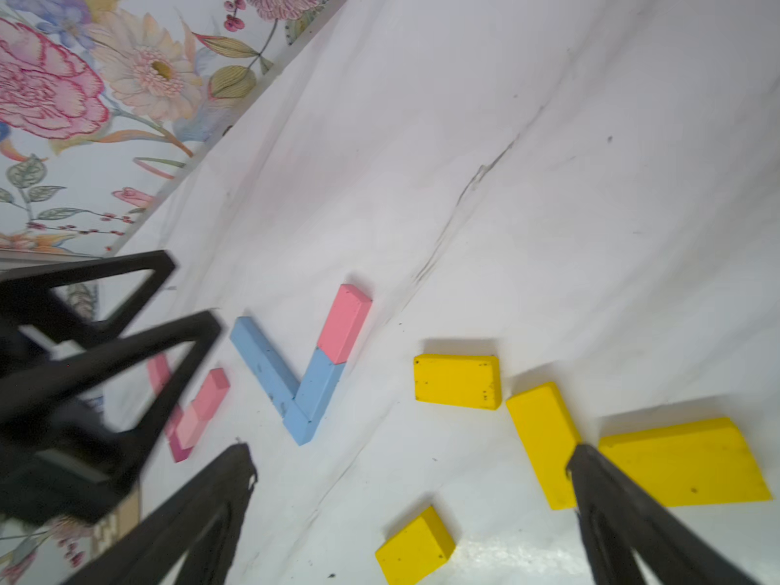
> In this wrist-cam shot, is the small yellow block at (692, 464) on the left or the right side of the fingers? Use a full sentence.
For alignment with the small yellow block at (692, 464), the direction of travel is right.
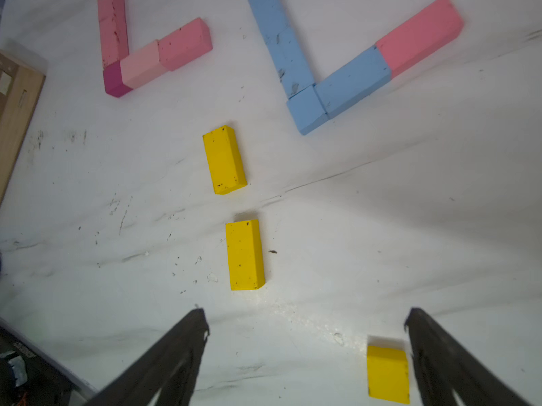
> In this wrist-cam shot, is the small yellow block at (243, 248) on the left or the right side of the fingers? Use a full sentence.
For alignment with the small yellow block at (243, 248), the direction of travel is left.
